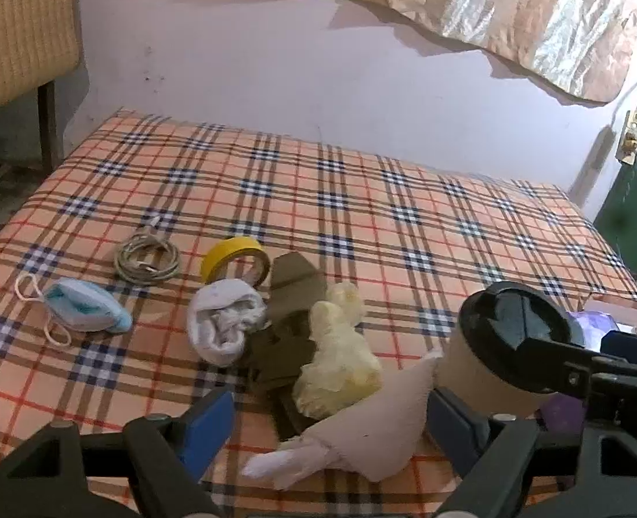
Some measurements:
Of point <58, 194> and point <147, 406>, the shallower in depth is point <147, 406>.
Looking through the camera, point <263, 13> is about 0.95 m away.
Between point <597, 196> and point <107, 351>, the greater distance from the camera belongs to point <597, 196>.
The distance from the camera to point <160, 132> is 0.62 m.
